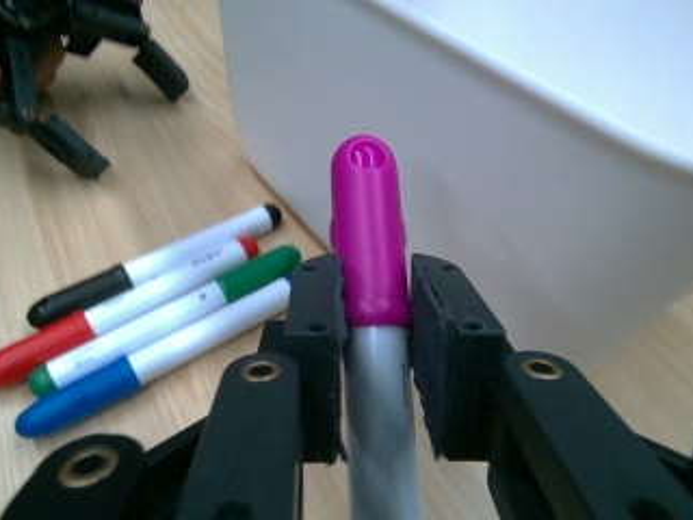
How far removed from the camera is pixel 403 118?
15.6 cm

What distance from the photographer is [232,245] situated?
0.810 feet

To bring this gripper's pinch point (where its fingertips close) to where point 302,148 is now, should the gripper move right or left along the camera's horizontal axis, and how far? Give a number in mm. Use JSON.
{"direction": "left", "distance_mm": 27}

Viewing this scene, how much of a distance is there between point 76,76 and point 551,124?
0.369 m

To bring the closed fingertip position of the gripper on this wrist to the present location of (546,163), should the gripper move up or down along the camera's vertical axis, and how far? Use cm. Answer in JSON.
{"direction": "up", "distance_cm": 3.2}

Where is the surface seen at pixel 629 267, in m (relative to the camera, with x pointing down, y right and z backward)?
(0.002, 0.075, -0.125)

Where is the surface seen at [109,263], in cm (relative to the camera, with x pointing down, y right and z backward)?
(0.2, -12.8, -24.9)

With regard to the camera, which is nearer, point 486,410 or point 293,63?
point 486,410

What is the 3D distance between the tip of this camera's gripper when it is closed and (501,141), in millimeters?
56

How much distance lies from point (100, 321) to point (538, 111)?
19.6cm

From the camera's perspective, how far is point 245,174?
0.305 meters

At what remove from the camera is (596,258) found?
0.421ft

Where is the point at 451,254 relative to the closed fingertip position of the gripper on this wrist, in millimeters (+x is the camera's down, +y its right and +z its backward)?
(-9, 32, -60)

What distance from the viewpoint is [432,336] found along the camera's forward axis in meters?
0.086

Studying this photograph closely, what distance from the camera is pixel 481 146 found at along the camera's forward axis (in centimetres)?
13.6

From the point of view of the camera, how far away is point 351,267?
0.359 feet

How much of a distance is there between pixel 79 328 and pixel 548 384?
204 mm

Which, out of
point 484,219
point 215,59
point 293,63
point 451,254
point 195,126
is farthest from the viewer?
point 215,59

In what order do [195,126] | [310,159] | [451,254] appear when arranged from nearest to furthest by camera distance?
[451,254], [310,159], [195,126]

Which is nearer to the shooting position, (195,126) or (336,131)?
(336,131)

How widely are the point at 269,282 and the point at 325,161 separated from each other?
0.070m

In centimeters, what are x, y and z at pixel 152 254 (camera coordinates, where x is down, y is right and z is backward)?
(-0.3, -9.9, -23.8)

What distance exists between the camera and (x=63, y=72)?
0.357 metres

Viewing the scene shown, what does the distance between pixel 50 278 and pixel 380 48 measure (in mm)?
202

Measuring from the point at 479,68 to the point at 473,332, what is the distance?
0.079 metres

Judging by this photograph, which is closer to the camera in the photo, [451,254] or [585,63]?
[451,254]

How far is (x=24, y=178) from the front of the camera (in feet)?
0.923
